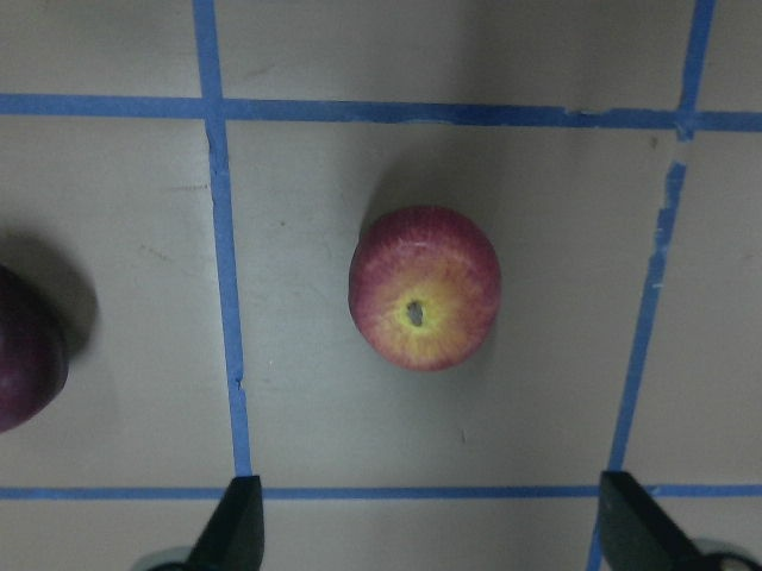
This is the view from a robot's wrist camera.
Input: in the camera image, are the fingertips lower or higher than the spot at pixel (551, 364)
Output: In the camera image, the fingertips appear lower than the spot at pixel (551, 364).
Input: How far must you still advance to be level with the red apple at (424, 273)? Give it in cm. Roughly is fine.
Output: Around 9 centimetres forward.
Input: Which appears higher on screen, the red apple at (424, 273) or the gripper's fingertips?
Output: The red apple at (424, 273) is higher in the picture.
